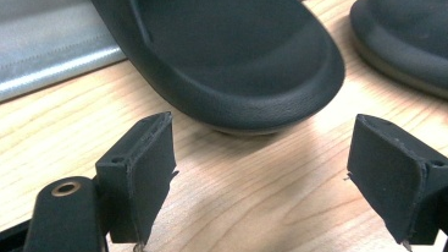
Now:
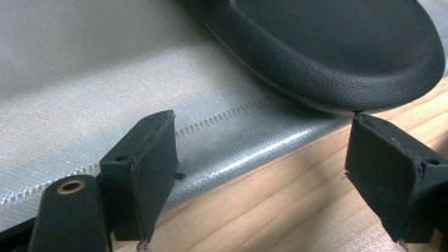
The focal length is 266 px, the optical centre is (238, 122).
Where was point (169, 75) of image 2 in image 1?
[80, 15]
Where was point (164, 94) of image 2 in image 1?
[74, 25]
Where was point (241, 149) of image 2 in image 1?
[112, 48]
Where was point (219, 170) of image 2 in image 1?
[95, 58]
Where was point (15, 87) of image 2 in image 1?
out of view
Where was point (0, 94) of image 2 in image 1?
out of view
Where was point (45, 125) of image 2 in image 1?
out of view
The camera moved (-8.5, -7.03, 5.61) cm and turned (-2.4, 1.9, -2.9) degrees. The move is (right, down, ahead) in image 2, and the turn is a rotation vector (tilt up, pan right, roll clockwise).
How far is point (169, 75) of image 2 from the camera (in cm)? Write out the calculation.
Match in image 1: (80, 15)
Lens distortion: small
Corrected for the turn = (80, 15) rotated by (2.4, -1.9, 2.9) degrees = (71, -9)
Shift in x = 71 − 169 = -98 px
Pixels from centre = 71 − 238 = -167 px
Depth = (focal length × move right − pixels from centre × move ahead) ÷ shift = (266 × (-8.5) − (-167) × 5.61) ÷ (-98) = (-2261 − (-936.87)) ÷ (-98) = -1324.13 ÷ (-98) = 13.5 cm
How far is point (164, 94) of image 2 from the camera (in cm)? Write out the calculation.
Match in image 1: (74, 25)
Lens distortion: small
Corrected for the turn = (74, 25) rotated by (2.4, -1.9, 2.9) degrees = (64, 1)
Shift in x = 64 − 164 = -100 px
Pixels from centre = 64 − 238 = -174 px
Depth = (focal length × move right − pixels from centre × move ahead) ÷ shift = (266 × (-8.5) − (-174) × 5.61) ÷ (-100) = (-2261 − (-976.14)) ÷ (-100) = -1284.86 ÷ (-100) = 12.8 cm
